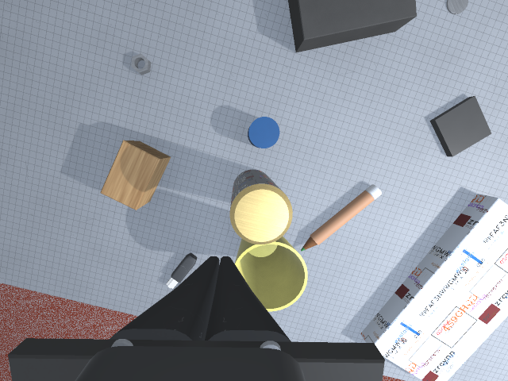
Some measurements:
Are the gripper fingertips closer than 20 cm to the surface at (448,155)? Yes or no? Answer: no
Determine whether the block @ (135,174) is within 8.5 cm of the end-effector fingertips. Yes or no? Answer: no
Is the plug beyond where the jaws end up after a 10 cm advance along their pointing direction? Yes or no? Answer: yes
What move do the gripper fingers need, in their own frame, to reach the cup in centimetres? Leave out the unit. Use signs: + is left and up and forward. Answer: -5, -10, 18
How far forward must the end effector still travel before its fingertips come level with the nut in centimetres? Leave out the unit. Answer: 21
Find the distance between the tile @ (460,126) and the camera. (Unit: centimetres) Leave out the unit. Answer: 32
Along the approach axis, how far is the marker @ (343,217) ahead of the jaws in centimetres? Leave out the unit. Answer: 21
Is the separation between the can @ (259,208) and the tool tip below 4 cm? Yes or no? Answer: no
